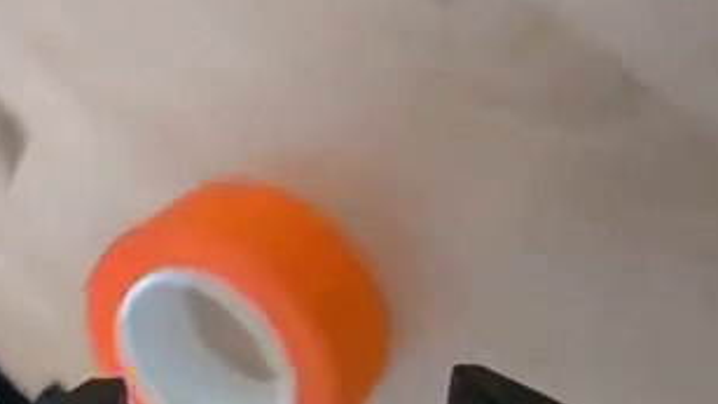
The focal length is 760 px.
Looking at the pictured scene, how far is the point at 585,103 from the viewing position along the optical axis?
12.4 centimetres

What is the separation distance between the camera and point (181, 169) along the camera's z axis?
166 mm

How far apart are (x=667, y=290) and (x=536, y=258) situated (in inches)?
0.80

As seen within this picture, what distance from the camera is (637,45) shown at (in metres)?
0.118

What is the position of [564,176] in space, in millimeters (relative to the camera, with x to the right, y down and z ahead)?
(32, -4, 129)

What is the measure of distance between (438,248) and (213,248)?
42 millimetres

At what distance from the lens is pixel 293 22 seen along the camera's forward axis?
0.140m

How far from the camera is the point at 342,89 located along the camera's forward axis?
140 millimetres

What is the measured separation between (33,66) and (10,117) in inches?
0.76

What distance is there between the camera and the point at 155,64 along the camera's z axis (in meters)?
0.157

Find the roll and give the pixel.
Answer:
[235, 332]

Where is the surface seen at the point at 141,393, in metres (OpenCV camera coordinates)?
(-0.049, 0.043, 0.162)

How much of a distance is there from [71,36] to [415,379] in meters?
0.107

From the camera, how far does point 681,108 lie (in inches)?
4.69

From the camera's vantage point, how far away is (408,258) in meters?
0.148

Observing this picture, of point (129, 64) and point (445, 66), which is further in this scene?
point (129, 64)

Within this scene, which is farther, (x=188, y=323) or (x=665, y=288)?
(x=188, y=323)

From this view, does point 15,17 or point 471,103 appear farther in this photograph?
point 15,17
